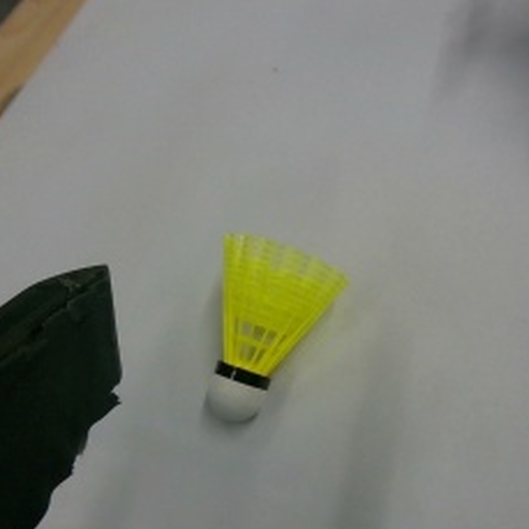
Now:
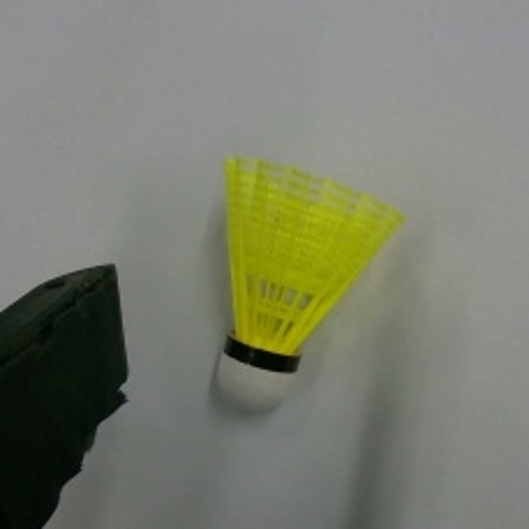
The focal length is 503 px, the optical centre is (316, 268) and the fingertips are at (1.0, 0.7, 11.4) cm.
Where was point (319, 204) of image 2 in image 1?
[282, 263]
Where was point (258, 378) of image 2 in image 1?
[239, 390]
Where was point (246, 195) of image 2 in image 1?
[235, 258]
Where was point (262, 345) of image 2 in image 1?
[241, 365]
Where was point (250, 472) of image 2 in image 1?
[228, 471]
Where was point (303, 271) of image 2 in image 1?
[272, 312]
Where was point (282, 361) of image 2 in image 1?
[257, 379]
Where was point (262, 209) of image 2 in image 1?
[245, 267]
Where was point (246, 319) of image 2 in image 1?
[231, 347]
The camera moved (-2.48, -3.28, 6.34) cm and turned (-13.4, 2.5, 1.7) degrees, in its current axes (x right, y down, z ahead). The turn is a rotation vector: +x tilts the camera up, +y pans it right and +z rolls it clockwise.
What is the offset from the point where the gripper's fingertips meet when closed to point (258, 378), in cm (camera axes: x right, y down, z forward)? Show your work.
Match in image 1: (239, 390)
Lens distortion: small
Without the rotation = (239, 390) rotated by (13.4, -2.5, -1.7) degrees = (221, 273)
Shift in y = 273 - 378 = -105 px
Pixels from centre = 273 - 268 = 5 px
Depth = (focal length · move down - pixels from centre · move ahead) / shift = (503 · (-3.28) - 5 · 6.34) / (-105) = (-1649.84 - 31.7) / (-105) = -1681.54 / (-105) = 16.0 cm
Right of the camera = (x - centre x) · depth / focal length = (258 - 316) · 16.0 / 503 = -1.8 cm
Down from the camera = (y - centre y) · depth / focal length = (378 - 268) · 16.0 / 503 = 3.5 cm
Offset = (right, down, depth) - fingertips = (-1.8, 3.5, 16.0) - (1.0, 0.7, 11.4) = (-2.8, 2.8, 4.6) cm
Would the fingertips close on that exact spot? no
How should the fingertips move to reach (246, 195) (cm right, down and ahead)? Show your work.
Match in image 1: (235, 258)
Lens distortion: small
Without the rotation = (235, 258) rotated by (13.4, -2.5, -1.7) degrees = (207, 140)
Shift in y = 140 - 195 = -55 px
Pixels from centre = 140 - 268 = -128 px
Depth = (focal length · move down - pixels from centre · move ahead) / shift = (503 · (-3.28) - (-128) · 6.34) / (-55) = (-1649.84 - (-811.52)) / (-55) = -838.32 / (-55) = 15.2 cm
Right of the camera = (x - centre x) · depth / focal length = (246 - 316) · 15.2 / 503 = -2.1 cm
Down from the camera = (y - centre y) · depth / focal length = (195 - 268) · 15.2 / 503 = -2.2 cm
Offset = (right, down, depth) - fingertips = (-2.1, -2.2, 15.2) - (1.0, 0.7, 11.4) = (-3.1, -2.9, 3.8) cm
Would the fingertips close on that exact spot? no
